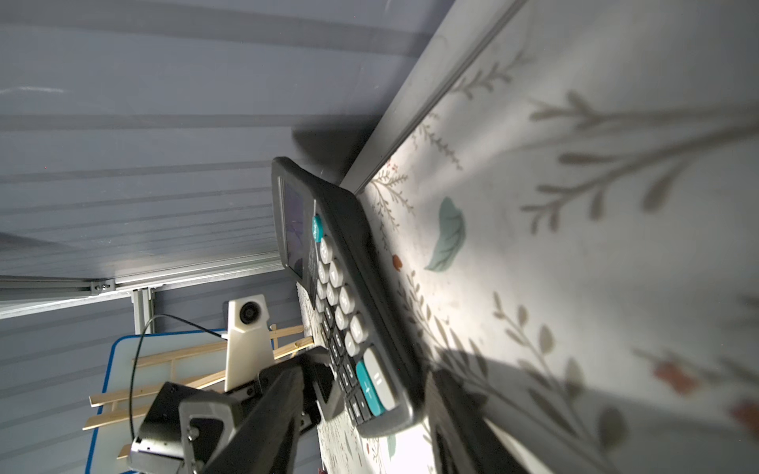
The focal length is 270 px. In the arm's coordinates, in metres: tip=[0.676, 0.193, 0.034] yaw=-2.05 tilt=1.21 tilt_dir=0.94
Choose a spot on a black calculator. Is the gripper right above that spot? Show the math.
Black calculator: pixel (357, 328)
Where the gripper would land: (391, 377)
Gap right in the picture ~ -0.018 m
Gap up in the picture ~ 0.009 m
Picture right, in the arm's axes = (cos(yaw), sin(yaw)) = (cos(-2.05), sin(-2.05)) = (-0.461, -0.887)
Picture up, in the arm's axes = (-sin(yaw), cos(yaw)) = (0.887, -0.461)
Move = gap right * picture right + gap up * picture up = -0.018 * (-0.461, -0.887) + 0.009 * (0.887, -0.461) = (0.016, 0.012) m
Target = tip + move = (0.676, 0.193) + (0.016, 0.012) = (0.692, 0.205) m
Length of the move = sqrt(0.016**2 + 0.012**2) = 0.02000 m
Lined up (within 0.02 m)? 0.02000 >= 0.02, so no
